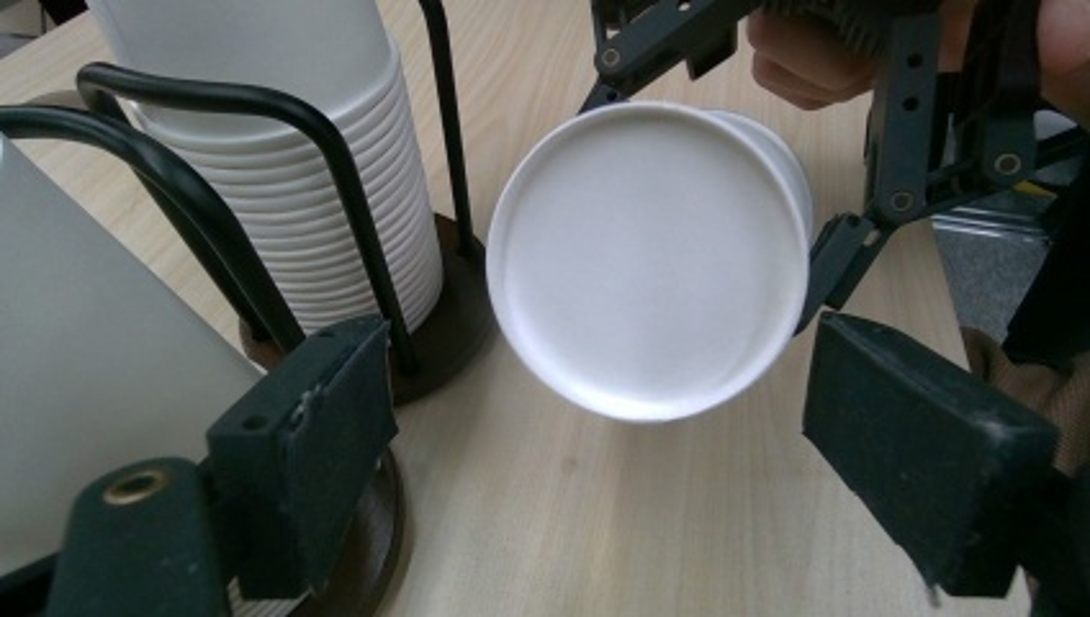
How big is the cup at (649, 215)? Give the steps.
Actual span ≈ 5.7 cm
Opposite edges: (637, 421), (657, 102)
Apparent span = √((657 − 637)² + (421 − 102)²) = 320 px
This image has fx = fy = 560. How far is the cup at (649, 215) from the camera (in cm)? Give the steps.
Depth = focal length × actual span ÷ apparent span = 560 × 5.7 ÷ 320 = 10.0 cm
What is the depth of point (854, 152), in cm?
31.2
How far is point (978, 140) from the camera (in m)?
0.131
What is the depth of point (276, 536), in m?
0.065
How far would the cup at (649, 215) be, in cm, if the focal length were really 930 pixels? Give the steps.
Depth = focal length × actual span ÷ apparent span = 930 × 5.7 ÷ 320 = 16.6 cm
